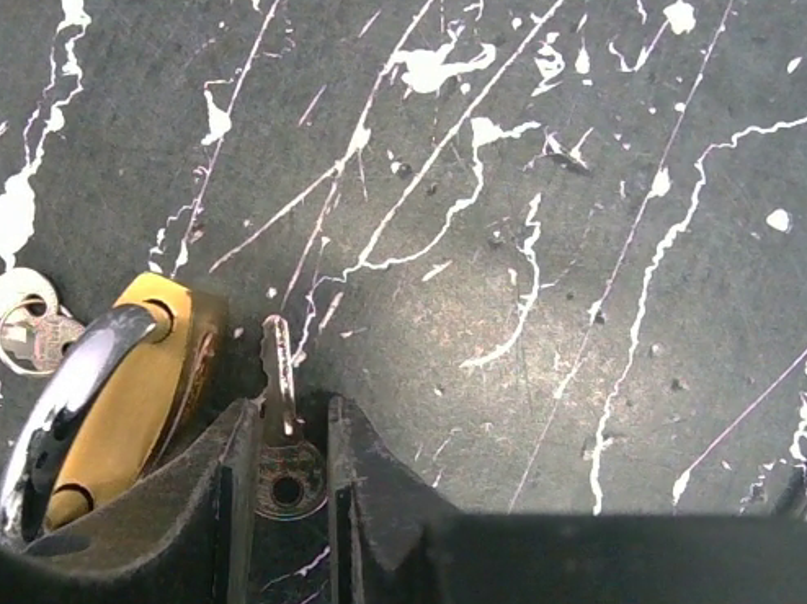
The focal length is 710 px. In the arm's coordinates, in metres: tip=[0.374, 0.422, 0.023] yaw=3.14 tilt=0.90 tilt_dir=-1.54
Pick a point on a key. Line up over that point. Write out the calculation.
Key: at (289, 492)
Where the gripper would land: (292, 414)
Offset right in the picture ≈ -0.001 m
Offset up in the picture ≈ -0.017 m
Picture right, in the arm's axes = (cos(yaw), sin(yaw)) = (cos(3.14), sin(3.14)) = (-1.000, 0.002)
Picture up, in the arm's axes = (-sin(yaw), cos(yaw)) = (-0.002, -1.000)
Move = offset right × picture right + offset up × picture up = -0.001 × (-1.000, 0.002) + (-0.017) × (-0.002, -1.000) = (0.001, 0.017) m
Target = tip + move = (0.374, 0.422) + (0.001, 0.017) = (0.375, 0.439) m
Distance to move = √(0.001² + 0.017²) = 0.017 m
Lined up before moving (within 0.02 m)? 0.017 < 0.02, so yes
